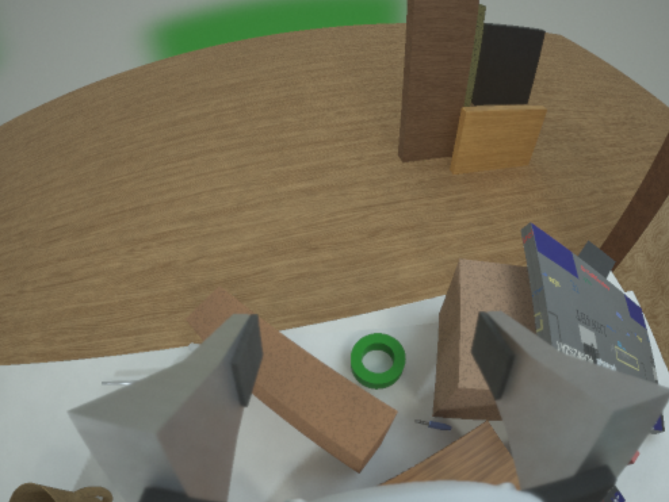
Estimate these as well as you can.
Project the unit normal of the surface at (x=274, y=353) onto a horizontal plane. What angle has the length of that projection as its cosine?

90°.

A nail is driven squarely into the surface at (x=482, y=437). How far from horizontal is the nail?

90°.

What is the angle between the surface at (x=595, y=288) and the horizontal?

28°.

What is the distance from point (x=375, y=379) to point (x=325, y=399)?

6 in.

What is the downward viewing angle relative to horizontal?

51°.

